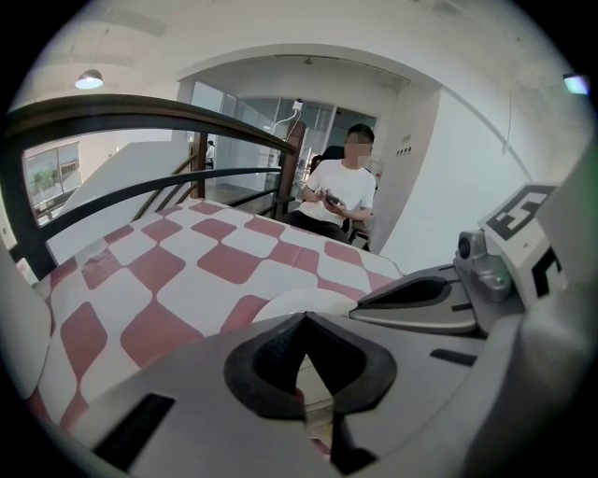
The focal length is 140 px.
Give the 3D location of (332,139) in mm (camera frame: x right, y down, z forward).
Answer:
(667, -2238, 2626)

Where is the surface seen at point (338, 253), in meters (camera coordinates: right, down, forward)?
(0.078, 0.023, 0.288)

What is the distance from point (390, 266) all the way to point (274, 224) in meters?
0.291

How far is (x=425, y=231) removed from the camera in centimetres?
117.3

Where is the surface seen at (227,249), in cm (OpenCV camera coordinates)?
(-12.1, 1.2, 21.6)

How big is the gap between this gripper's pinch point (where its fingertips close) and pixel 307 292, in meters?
0.060

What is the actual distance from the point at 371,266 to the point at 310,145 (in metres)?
3.299

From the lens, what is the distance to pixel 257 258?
21.8cm

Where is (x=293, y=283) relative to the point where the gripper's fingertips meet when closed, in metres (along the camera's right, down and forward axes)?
(-0.018, 0.004, 0.082)

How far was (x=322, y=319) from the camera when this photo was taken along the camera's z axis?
90mm

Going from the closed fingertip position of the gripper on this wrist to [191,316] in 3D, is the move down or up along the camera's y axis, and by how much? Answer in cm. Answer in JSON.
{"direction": "down", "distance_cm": 2.3}

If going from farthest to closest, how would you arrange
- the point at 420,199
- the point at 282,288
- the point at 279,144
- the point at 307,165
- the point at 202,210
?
the point at 307,165
the point at 420,199
the point at 279,144
the point at 202,210
the point at 282,288

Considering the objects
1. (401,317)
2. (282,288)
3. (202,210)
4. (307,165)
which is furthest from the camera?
(307,165)

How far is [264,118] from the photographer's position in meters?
2.662

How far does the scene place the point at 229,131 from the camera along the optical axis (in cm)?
44.6

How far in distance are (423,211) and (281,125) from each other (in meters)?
3.258

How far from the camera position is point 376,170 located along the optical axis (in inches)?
82.09

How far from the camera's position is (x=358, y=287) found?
21.5 cm

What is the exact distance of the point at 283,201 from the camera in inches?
36.44

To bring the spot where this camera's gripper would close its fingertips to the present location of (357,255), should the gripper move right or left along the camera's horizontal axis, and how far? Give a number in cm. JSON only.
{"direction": "right", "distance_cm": 11.6}

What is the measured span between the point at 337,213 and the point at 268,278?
2.393 ft

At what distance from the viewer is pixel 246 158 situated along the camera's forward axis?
3.252 metres

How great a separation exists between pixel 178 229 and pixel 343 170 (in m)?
0.984

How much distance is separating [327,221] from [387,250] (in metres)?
0.925

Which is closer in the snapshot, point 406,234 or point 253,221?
point 253,221
